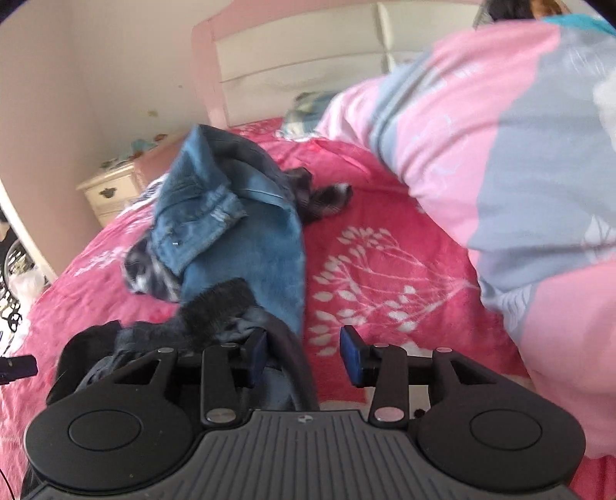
Which lies at a shorter distance from the camera: pixel (361,467) or pixel (509,169)?
Pixel (361,467).
Which lies at a shorter distance from the camera: pixel (159,310) or pixel (69,181)?
Pixel (159,310).
Which lies at a shorter distance from the camera: pixel (87,198) or pixel (387,294)?
Pixel (387,294).
